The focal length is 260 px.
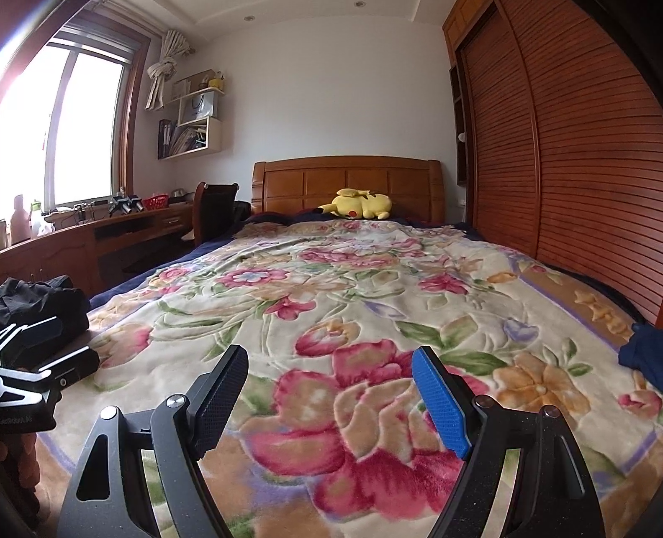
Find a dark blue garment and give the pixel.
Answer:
[646,352]

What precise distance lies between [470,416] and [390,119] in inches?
82.85

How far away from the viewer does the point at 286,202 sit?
1858 millimetres

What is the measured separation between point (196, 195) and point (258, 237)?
42.3cm

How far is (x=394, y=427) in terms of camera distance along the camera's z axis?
22.0 centimetres

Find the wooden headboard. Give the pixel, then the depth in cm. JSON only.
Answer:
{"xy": [349, 181], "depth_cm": 180.8}

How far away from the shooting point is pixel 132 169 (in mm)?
1430

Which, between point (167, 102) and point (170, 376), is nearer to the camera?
point (170, 376)

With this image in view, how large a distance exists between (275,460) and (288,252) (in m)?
0.903

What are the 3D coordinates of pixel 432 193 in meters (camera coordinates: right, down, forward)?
(0.747, -0.564, 1.758)

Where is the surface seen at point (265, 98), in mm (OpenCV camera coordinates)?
(-542, -1429, 1763)

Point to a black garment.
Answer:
(39,302)

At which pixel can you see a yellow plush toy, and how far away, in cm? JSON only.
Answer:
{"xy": [361, 204], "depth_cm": 162.2}

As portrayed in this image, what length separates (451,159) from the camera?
175.6cm

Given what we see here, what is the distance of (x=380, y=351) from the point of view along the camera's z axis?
36.5cm

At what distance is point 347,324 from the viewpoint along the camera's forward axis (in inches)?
17.59

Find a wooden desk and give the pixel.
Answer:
(81,243)

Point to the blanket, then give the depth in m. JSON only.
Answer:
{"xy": [374, 289], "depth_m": 0.602}

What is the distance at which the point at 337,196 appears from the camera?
1820 millimetres

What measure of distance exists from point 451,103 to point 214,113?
1.936m

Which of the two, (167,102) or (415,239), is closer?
(415,239)

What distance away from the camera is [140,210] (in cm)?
135.1

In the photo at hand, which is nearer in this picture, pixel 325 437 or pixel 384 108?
pixel 325 437
